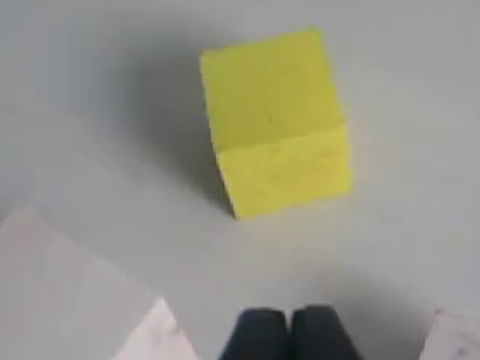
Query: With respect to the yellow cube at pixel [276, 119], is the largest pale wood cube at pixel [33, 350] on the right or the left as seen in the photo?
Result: left
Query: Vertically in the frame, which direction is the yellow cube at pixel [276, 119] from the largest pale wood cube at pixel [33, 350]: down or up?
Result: up
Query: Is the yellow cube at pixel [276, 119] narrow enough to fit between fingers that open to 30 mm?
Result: no
